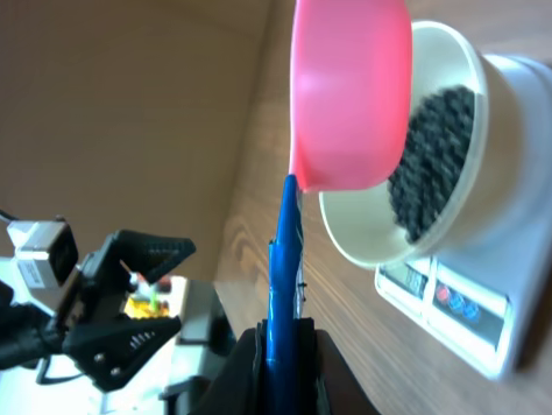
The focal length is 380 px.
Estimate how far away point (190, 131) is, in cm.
96.3
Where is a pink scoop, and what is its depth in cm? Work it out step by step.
Location: (351, 71)
Edge pixels: (291, 95), (409, 95)
Size in the image = 409 - 291 = 118 px
Real size: about 3.4 cm
Distance from the camera = focal length * real size / size in the image = 380 * 3.4 / 118 = 10.9 cm
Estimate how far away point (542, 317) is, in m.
0.25
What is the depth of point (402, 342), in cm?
36.1
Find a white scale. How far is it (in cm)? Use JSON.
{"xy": [467, 290], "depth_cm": 27.6}
